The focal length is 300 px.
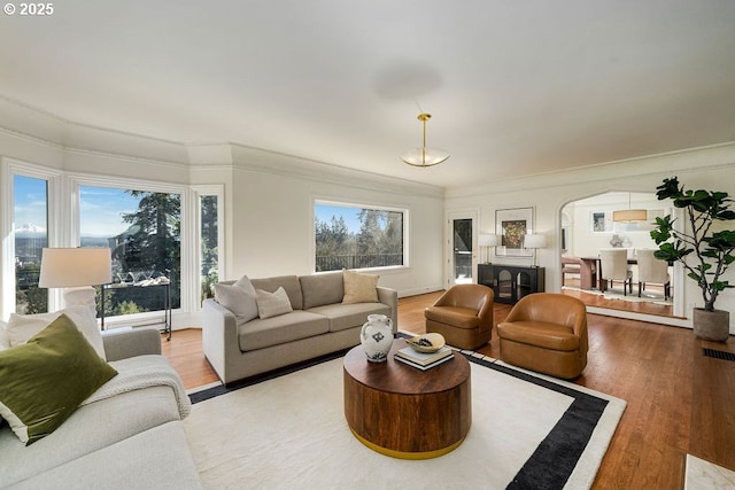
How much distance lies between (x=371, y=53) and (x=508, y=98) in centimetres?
145

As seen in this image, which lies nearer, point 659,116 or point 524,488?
point 524,488

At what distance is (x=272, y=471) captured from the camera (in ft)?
5.73

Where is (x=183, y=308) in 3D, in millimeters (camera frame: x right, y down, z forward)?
(-2746, 941, 4492)

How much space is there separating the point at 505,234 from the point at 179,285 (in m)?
6.24

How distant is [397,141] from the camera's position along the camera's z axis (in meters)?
4.08

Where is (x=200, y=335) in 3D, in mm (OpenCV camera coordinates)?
(-2337, 1269, 4219)

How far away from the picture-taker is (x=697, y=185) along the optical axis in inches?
177

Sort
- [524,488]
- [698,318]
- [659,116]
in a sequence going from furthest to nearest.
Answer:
[698,318]
[659,116]
[524,488]

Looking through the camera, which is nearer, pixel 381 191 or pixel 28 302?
pixel 28 302

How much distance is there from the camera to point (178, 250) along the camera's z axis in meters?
4.47

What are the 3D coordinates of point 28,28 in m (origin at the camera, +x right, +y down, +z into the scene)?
(-2.15, -1.37, 1.91)

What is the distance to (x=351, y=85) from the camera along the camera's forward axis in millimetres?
2598

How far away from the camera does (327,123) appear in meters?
3.44

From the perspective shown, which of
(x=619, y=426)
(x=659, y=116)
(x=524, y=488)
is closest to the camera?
(x=524, y=488)

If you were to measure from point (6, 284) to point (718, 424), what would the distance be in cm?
629

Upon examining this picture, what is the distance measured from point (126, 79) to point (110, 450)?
9.05ft

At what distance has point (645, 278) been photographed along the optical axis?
20.1ft

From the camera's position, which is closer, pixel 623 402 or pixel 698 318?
pixel 623 402

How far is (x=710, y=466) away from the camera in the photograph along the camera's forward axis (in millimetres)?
1795

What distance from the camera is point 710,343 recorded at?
3.90m

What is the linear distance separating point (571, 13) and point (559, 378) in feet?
9.60

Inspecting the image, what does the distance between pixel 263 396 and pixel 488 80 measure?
129 inches
